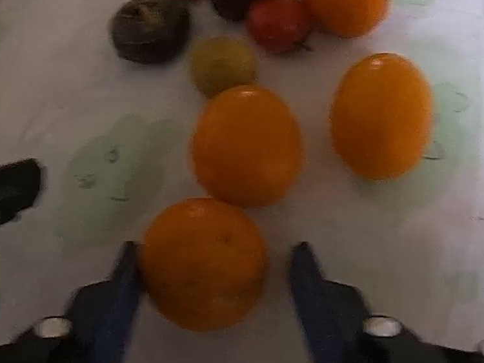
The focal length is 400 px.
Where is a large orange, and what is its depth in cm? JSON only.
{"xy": [202, 253], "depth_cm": 10.5}
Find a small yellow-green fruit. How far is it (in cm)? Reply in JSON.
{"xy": [219, 61], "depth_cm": 15.0}
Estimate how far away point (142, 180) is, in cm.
15.5
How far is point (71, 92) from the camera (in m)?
0.188
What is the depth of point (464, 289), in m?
0.109
